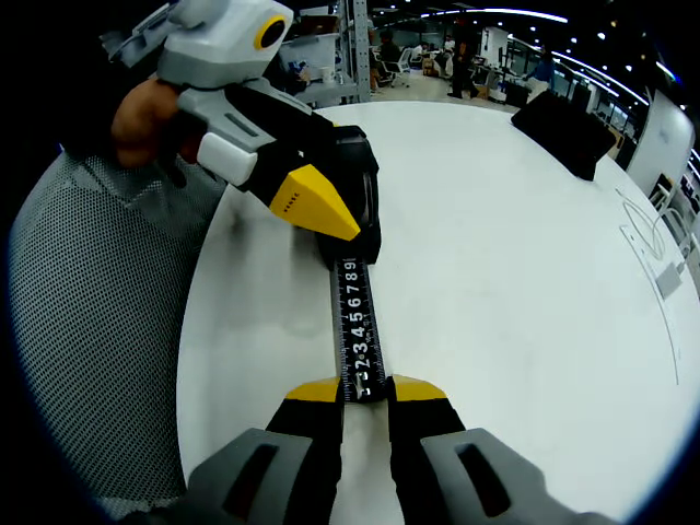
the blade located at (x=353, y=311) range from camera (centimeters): 13.7
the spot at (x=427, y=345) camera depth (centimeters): 13.5
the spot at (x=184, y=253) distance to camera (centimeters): 19.5
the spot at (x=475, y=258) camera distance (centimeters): 16.9
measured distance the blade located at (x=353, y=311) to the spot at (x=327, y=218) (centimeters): 5.6
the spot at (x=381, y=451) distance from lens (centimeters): 9.9
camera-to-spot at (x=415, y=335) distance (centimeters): 13.9
